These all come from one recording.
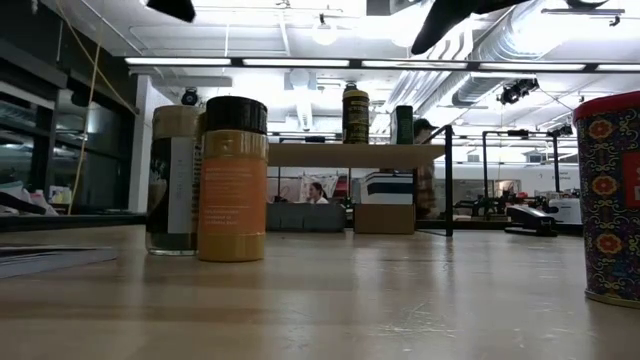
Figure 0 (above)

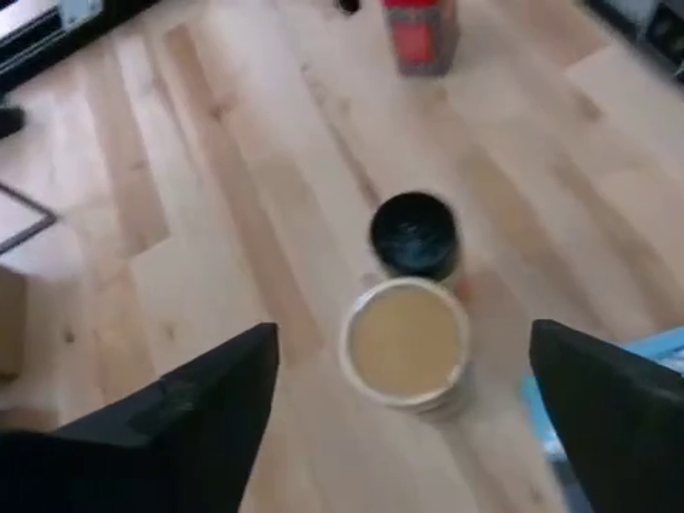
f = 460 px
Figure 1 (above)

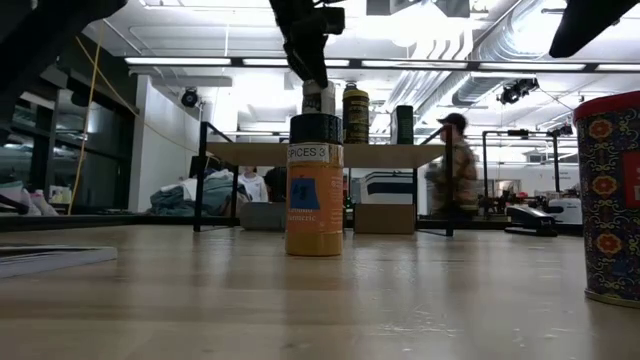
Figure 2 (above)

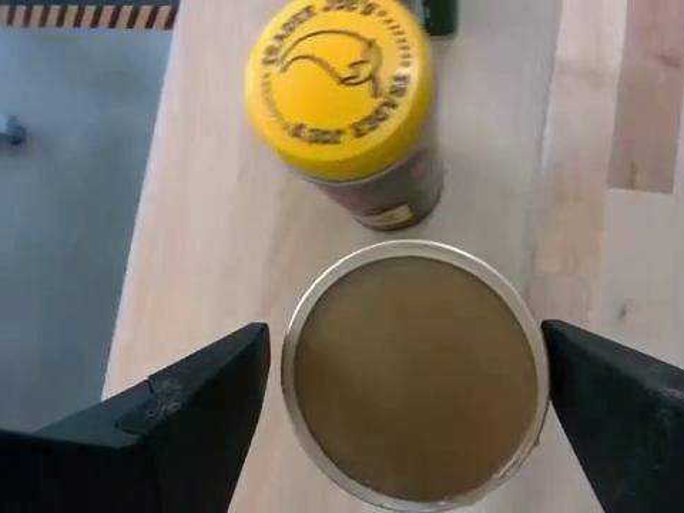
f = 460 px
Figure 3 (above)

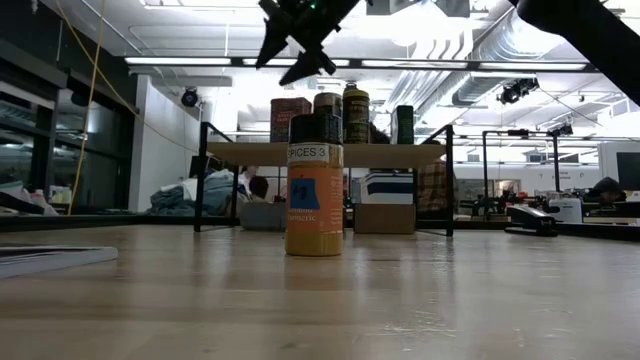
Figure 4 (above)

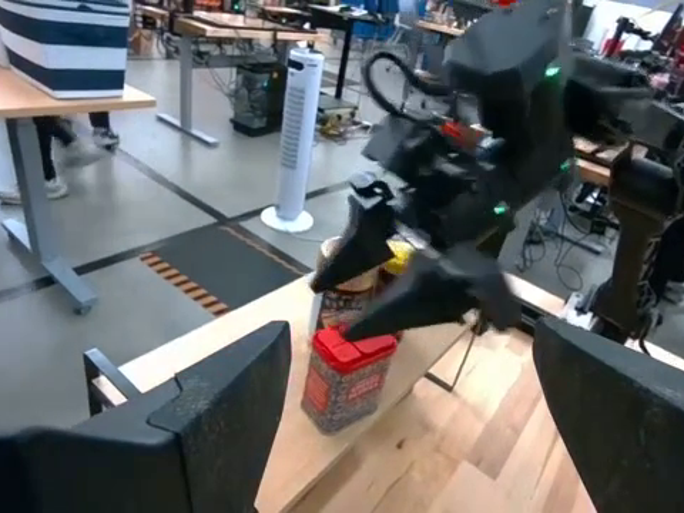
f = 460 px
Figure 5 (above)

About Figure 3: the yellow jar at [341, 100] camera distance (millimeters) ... 112
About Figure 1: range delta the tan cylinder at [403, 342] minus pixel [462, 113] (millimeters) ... -172
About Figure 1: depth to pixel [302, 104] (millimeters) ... 432
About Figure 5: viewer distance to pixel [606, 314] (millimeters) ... 706
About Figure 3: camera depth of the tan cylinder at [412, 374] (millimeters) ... 98
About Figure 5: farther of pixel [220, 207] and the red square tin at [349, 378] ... pixel [220, 207]
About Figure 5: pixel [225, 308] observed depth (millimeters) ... 1969
